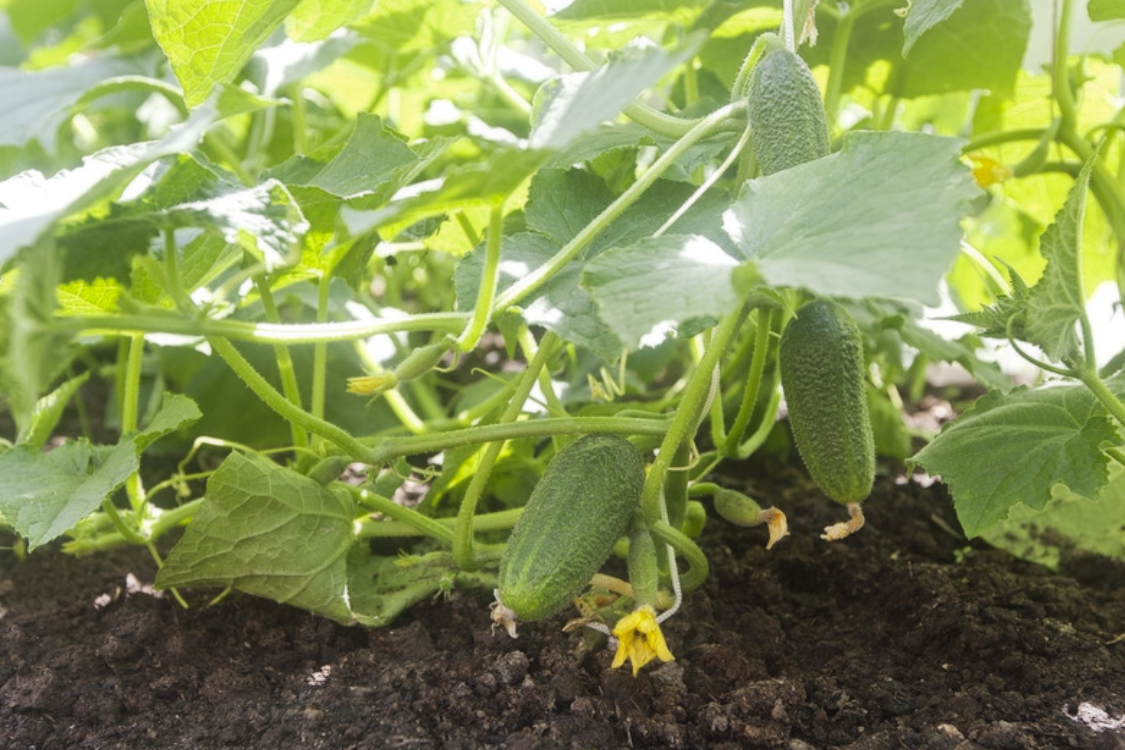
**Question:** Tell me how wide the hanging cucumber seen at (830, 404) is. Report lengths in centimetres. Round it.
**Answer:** Just about 3 centimetres.

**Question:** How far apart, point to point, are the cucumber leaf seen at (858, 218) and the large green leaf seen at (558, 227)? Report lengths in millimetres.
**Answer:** approx 188 millimetres

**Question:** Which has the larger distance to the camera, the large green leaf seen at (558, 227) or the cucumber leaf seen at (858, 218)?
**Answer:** Farther: the large green leaf

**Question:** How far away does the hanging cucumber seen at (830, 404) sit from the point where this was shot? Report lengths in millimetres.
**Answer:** Roughly 738 millimetres from the viewpoint.

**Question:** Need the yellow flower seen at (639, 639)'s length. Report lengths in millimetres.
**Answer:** It measures roughly 29 millimetres.

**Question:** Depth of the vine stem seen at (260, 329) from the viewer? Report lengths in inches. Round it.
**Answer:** Approximately 27 inches.

